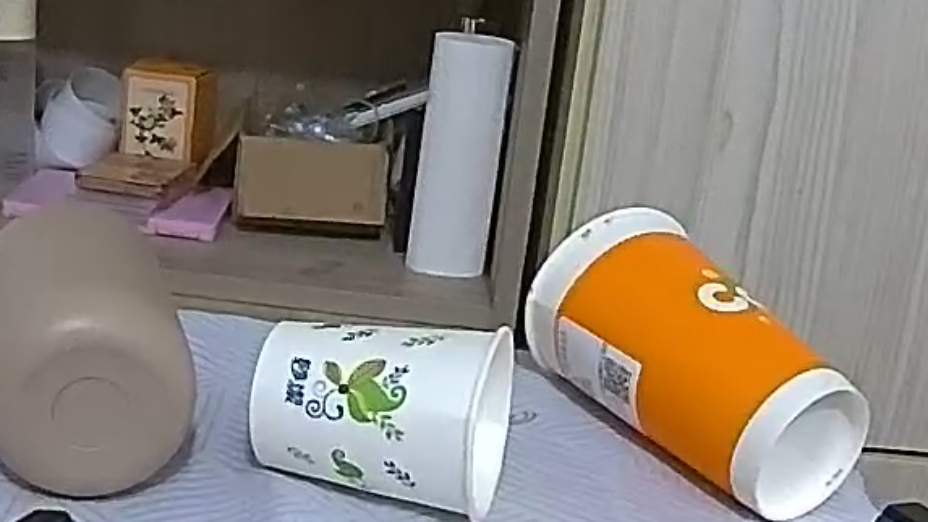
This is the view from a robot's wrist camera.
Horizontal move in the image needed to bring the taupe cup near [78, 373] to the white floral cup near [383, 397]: right.
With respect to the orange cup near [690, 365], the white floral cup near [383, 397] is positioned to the left in the frame.
